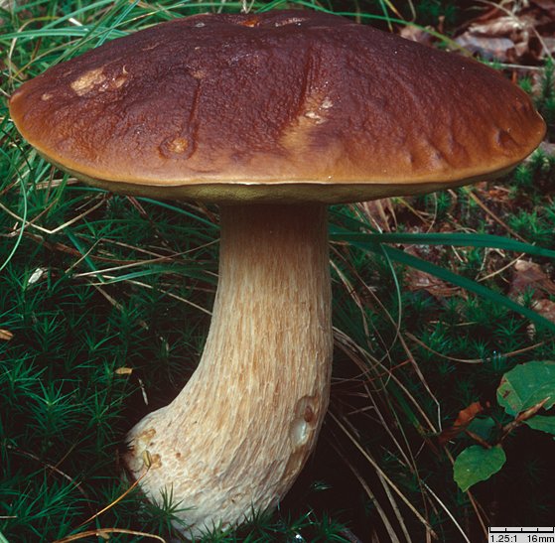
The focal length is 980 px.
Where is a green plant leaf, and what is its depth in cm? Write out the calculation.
Location: (477, 465)
Edge pixels: (454, 478), (502, 450)
Apparent size = sqrt((502 - 454)**2 + (478 - 450)**2) = 56 px
True size ~ 1.6 cm
Distance from the camera = focal length * true size / apparent size = 980 * 1.6 / 56 = 28.0 cm
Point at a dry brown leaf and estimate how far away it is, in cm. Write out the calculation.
Location: (461, 422)
Edge pixels: (439, 443), (480, 403)
Apparent size = sqrt((480 - 439)**2 + (443 - 403)**2) = 57 px
True size ~ 1.7 cm
Distance from the camera = focal length * true size / apparent size = 980 * 1.7 / 57 = 29.2 cm
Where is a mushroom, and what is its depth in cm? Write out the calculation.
Location: (272, 202)
Edge pixels: (189, 531), (312, 15)
Apparent size = sqrt((312 - 189)**2 + (531 - 15)**2) = 530 px
True size ~ 12.8 cm
Distance from the camera = focal length * true size / apparent size = 980 * 12.8 / 530 = 23.7 cm
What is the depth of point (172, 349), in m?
0.317
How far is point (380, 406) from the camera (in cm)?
33.4
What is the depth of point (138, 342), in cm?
31.2
